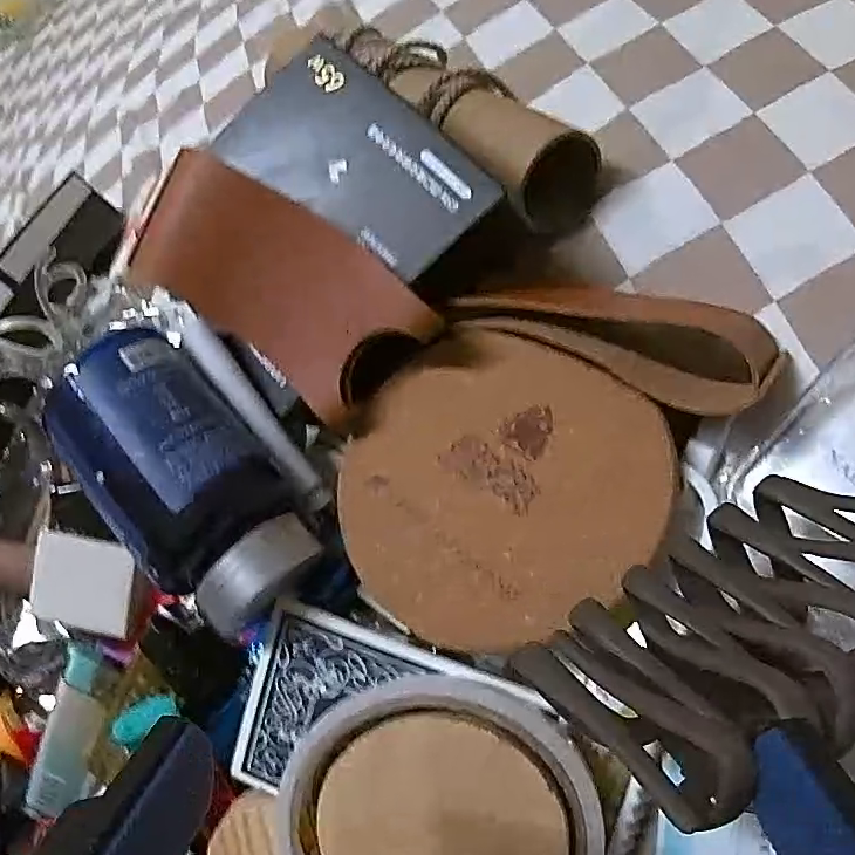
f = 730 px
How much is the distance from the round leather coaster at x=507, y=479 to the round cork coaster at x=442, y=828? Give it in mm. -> 95 millimeters.
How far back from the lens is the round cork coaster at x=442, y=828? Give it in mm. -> 174 millimeters.
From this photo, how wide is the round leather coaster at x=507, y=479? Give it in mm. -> 88 millimeters.
